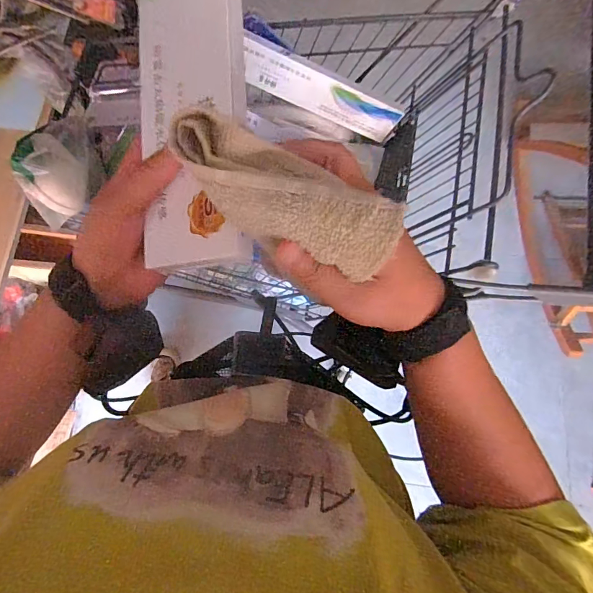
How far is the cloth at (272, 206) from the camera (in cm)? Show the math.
Edge pixels: (169, 143), (393, 254)
Real size ≈ 12.7 cm
Apparent size = √((393 − 169)² + (254 − 143)²) = 250 px
Focal length ≈ 400 px
Distance = focal length × real size / apparent size = 400 × 12.7 / 250 = 20.3 cm
